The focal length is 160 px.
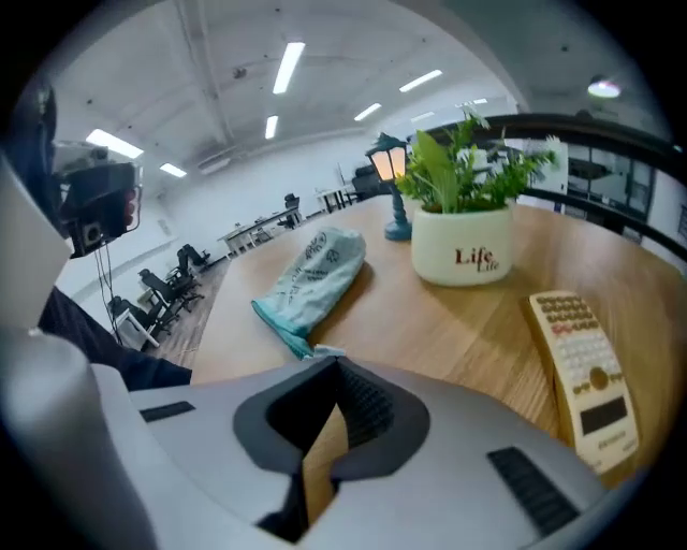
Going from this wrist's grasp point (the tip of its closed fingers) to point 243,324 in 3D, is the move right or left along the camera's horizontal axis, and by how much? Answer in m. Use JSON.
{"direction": "left", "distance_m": 0.137}

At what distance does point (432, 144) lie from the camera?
0.119 meters

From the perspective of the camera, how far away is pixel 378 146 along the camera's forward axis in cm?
21.4

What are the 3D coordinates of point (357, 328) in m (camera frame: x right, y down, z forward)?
(0.017, 0.051, 0.156)

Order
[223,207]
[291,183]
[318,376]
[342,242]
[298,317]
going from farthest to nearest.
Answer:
1. [291,183]
2. [223,207]
3. [342,242]
4. [298,317]
5. [318,376]

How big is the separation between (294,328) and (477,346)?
0.165 metres

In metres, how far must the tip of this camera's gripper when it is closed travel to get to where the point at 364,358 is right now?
0.037

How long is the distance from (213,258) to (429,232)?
5047 mm

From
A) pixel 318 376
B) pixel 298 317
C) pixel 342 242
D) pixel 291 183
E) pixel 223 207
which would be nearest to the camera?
pixel 318 376

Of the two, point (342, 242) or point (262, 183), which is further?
point (262, 183)

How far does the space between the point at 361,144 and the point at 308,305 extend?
623.1 cm

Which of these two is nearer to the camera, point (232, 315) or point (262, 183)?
point (232, 315)

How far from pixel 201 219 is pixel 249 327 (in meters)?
4.998

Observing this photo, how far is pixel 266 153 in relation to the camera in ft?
12.209

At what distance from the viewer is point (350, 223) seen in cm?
49.3

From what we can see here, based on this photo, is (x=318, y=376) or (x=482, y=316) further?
(x=482, y=316)

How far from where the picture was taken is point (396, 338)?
0.133m

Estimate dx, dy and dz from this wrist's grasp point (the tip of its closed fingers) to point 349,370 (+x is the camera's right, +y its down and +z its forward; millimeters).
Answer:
(12, 3, -17)

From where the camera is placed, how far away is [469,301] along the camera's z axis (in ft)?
0.442

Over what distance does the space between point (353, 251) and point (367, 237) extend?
137 mm

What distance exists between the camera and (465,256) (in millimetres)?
133

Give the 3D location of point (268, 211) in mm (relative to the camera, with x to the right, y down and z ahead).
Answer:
(-1972, -1817, 4062)

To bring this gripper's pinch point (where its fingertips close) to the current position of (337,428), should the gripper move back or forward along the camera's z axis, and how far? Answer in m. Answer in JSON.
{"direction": "back", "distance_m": 0.021}

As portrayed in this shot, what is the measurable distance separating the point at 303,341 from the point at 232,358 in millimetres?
102

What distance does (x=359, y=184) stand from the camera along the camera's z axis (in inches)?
92.10

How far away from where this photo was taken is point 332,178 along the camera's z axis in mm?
4732

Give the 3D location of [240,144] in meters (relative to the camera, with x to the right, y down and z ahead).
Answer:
(-2.587, -3.448, 3.107)
